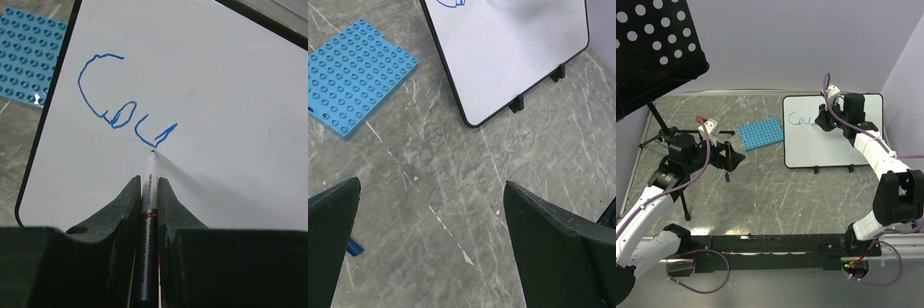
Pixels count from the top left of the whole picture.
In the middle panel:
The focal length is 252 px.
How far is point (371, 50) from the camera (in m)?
0.417
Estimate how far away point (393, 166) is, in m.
0.379
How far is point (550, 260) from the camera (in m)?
0.087
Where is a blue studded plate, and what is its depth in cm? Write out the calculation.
Position in the image: (346, 77)
Edge pixels: (319, 48), (378, 106)
Apparent span = sqrt((378 - 319)**2 + (106 - 48)**2) = 83 px
True span ~ 13.1 cm
Depth = focal length * true span / apparent span = 252 * 13.1 / 83 = 39.8 cm
